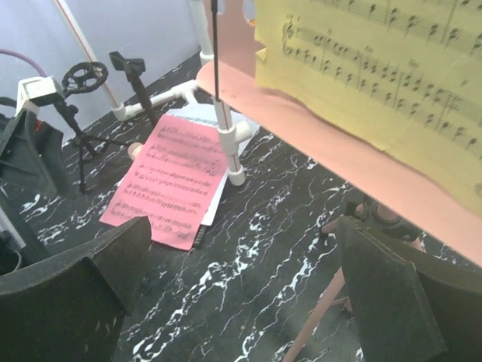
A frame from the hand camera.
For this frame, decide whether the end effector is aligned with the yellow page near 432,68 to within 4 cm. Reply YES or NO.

NO

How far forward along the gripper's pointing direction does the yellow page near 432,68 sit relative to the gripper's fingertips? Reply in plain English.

Counting only the direction the gripper points, the yellow page near 432,68 is ahead of the jaw tips by 2.1 in.

